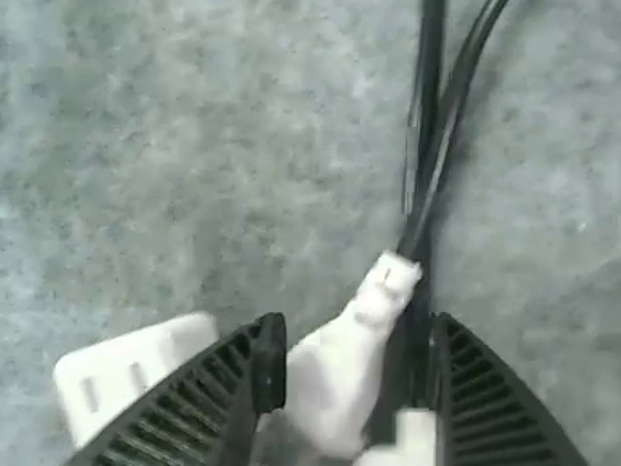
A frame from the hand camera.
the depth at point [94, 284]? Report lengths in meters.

It's about 0.147 m away.

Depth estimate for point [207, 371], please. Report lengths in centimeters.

The depth is 10.8 cm.

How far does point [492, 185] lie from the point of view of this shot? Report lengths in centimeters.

It's about 12.3 cm away.

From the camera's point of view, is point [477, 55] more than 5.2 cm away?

yes

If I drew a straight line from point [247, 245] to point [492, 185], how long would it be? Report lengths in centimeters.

Best guess: 5.4 cm.

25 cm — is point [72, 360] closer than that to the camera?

yes

